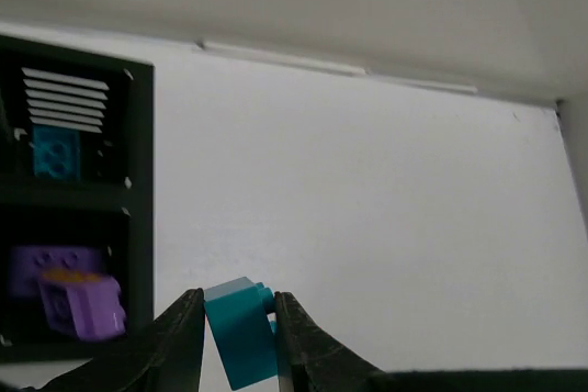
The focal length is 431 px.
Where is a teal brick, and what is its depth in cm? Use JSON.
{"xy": [56, 151], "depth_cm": 32.6}
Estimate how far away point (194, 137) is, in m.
0.425
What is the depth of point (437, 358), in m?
0.498
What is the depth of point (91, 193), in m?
0.248
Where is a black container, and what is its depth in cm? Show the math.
Pixel: (142, 203)
Edges: (38, 360), (69, 48)
Size in pixels = √((69 - 38)² + (360 - 48)²) = 314 px
Actual size ≈ 18.4 cm
Depth = focal length · actual size / size in pixels = 431 · 18.4 / 314 = 25.3 cm
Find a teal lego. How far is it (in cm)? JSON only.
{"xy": [242, 335], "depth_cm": 14.0}
